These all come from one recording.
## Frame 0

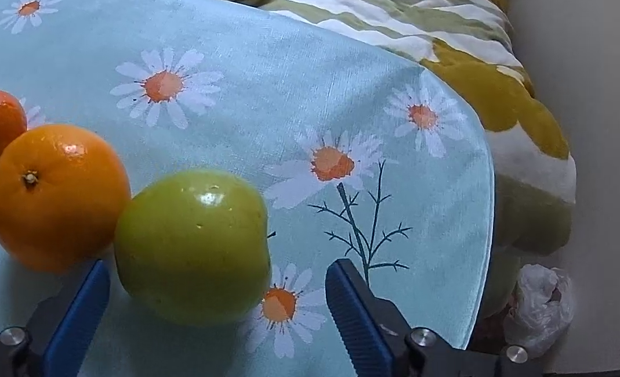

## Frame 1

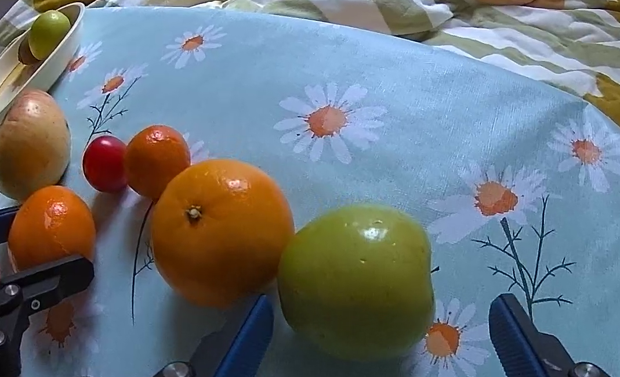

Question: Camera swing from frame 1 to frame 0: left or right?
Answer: Right

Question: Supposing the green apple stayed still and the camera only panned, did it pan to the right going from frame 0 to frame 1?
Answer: No

